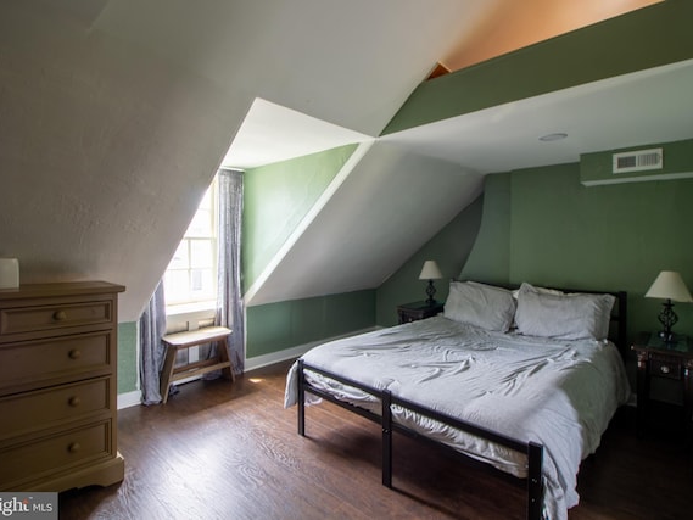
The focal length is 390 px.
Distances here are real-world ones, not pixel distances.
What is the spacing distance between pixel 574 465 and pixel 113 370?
2419mm

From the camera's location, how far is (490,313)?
3.53 m

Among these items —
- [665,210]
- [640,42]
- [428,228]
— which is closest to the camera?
[640,42]

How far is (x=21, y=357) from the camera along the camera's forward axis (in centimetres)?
199

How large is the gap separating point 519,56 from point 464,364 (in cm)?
181

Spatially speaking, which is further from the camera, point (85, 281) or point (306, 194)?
point (306, 194)

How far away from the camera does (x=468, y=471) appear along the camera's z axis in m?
2.27

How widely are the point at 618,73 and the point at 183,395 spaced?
3.80m

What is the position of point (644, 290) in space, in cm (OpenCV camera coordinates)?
(242, 25, 308)

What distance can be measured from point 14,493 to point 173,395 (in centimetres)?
153

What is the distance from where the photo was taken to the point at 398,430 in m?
2.17

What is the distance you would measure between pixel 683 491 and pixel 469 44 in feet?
9.66

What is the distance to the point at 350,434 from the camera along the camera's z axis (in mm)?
2761

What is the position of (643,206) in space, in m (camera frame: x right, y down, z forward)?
(2.40, -0.43, 3.07)

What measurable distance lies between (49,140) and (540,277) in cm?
375

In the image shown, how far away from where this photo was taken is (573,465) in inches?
67.0

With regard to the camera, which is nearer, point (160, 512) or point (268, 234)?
point (160, 512)

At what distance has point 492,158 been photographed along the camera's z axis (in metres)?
3.42

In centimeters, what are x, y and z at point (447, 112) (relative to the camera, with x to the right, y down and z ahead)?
(63, -91, 240)

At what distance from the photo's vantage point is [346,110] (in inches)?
95.0

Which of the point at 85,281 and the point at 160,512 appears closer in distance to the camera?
the point at 160,512

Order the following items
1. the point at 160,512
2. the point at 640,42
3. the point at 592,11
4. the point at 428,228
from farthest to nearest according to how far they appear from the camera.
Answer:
the point at 428,228 > the point at 592,11 > the point at 160,512 > the point at 640,42

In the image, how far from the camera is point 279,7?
1.73 metres
